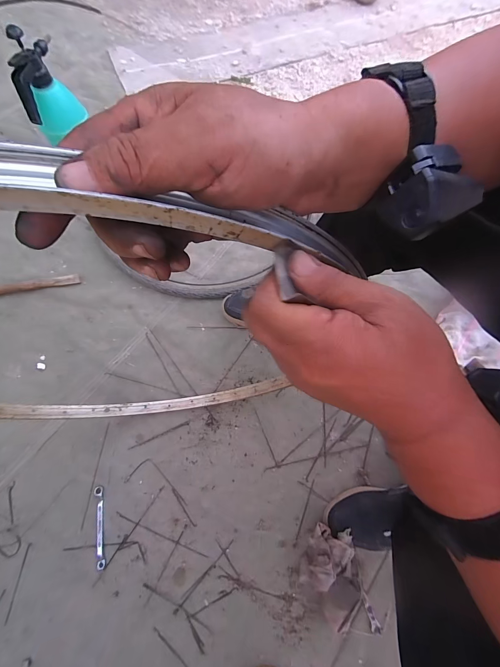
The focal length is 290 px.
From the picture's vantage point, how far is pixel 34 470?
0.588 m

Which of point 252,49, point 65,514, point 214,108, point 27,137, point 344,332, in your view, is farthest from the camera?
point 252,49

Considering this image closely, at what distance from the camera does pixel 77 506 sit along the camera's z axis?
568 millimetres

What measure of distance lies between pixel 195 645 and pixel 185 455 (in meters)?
0.298

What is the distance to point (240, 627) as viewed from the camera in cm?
51.3

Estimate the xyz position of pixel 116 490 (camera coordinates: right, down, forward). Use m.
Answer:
(-0.264, 0.310, 0.582)

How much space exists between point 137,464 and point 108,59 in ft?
4.463

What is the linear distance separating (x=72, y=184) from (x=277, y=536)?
2.136 ft

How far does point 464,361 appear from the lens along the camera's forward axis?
682 mm

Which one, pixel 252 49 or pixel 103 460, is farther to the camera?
pixel 252 49

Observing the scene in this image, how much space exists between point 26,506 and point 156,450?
0.255 metres

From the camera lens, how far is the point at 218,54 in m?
1.140

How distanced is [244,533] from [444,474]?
0.527 m

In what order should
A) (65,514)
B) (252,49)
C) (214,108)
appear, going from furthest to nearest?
(252,49) → (65,514) → (214,108)

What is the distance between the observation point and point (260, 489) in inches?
23.44

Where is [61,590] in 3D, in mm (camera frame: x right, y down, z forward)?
(-326, 445, 511)

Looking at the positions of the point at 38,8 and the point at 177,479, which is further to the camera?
the point at 38,8

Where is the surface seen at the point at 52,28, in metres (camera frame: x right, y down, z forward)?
(-0.762, -1.180, 1.140)

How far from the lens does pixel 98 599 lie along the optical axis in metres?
0.513

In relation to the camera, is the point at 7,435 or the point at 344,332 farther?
the point at 7,435

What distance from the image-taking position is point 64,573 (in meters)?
0.524

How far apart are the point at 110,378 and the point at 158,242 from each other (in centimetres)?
59.4

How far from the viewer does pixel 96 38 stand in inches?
42.47
